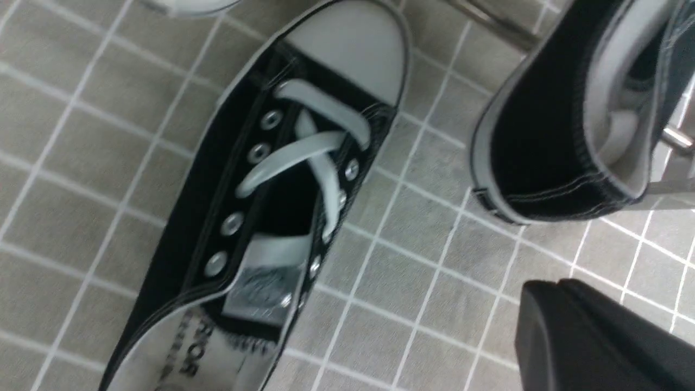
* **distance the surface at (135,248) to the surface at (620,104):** 25.2 cm
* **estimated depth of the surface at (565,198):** 19.6 cm
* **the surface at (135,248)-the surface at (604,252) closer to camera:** the surface at (135,248)
